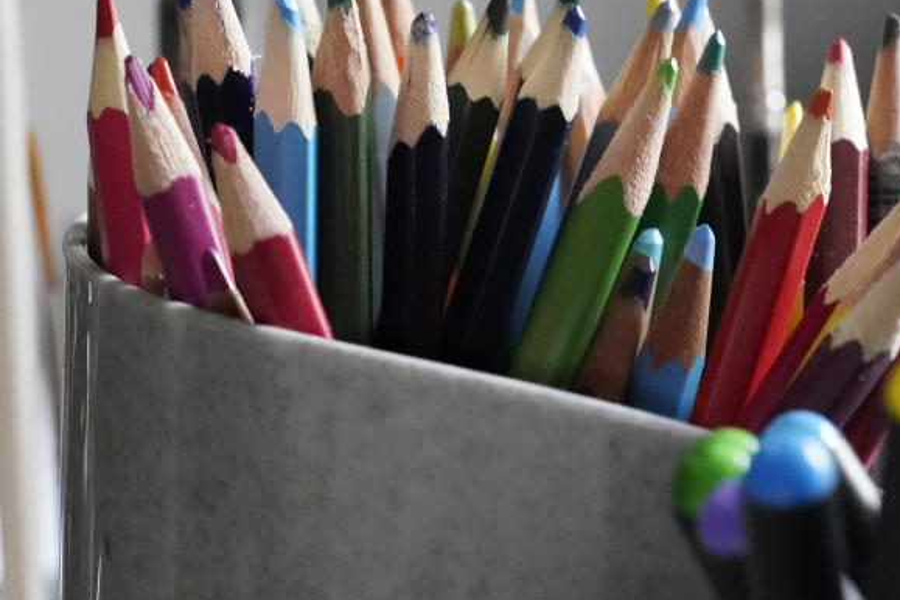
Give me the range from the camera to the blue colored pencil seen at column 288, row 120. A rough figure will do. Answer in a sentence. The blue colored pencil seen at column 288, row 120 sits about 32 cm away.
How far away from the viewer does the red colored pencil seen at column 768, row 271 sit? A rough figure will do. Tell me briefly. Close to 32 cm.
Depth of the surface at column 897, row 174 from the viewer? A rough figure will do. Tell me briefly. Roughly 34 cm from the viewpoint.
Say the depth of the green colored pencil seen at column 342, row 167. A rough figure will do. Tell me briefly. Looks like 33 cm.
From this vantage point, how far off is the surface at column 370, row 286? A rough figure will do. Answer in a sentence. I'd estimate 33 cm.
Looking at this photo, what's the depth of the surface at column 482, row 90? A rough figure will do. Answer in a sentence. That's 34 cm.
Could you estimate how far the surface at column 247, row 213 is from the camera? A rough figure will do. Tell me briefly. Maybe 30 cm.
